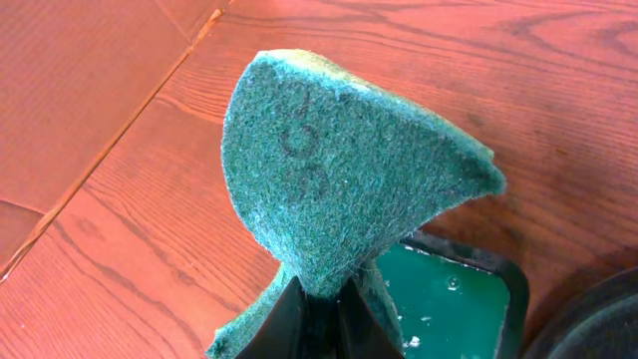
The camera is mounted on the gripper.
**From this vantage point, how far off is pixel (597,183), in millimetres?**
Maybe 287mm.

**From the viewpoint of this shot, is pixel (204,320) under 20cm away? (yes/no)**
no

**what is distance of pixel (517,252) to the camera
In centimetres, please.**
28.5cm, roughly.

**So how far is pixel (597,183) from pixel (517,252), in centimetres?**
Close to 9.6cm.

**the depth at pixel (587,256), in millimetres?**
I'd say 266mm.

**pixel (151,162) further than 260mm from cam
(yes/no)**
yes

